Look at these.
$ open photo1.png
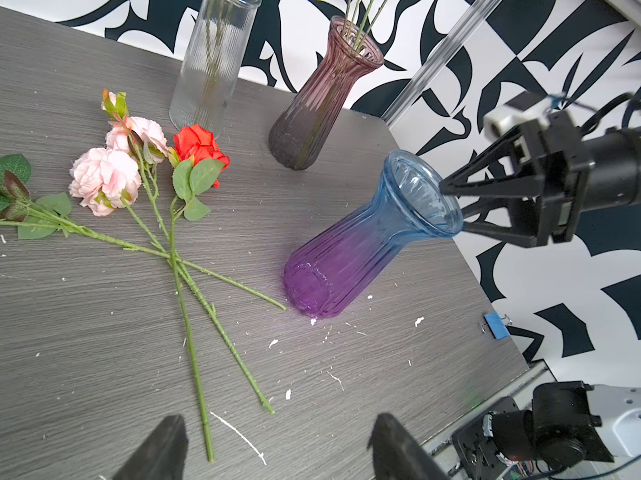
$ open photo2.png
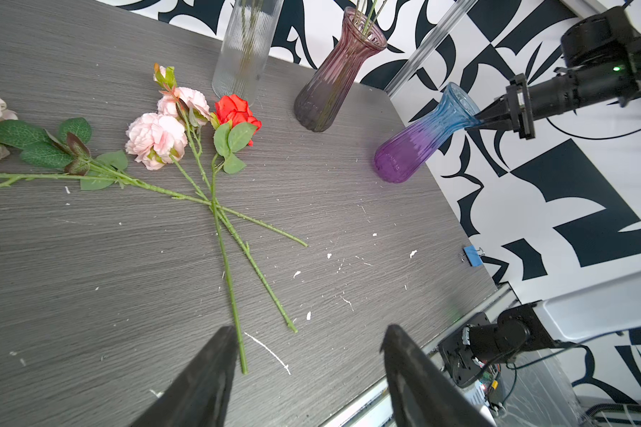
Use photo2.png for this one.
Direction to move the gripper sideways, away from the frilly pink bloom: right.
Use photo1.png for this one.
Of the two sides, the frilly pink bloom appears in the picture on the left.
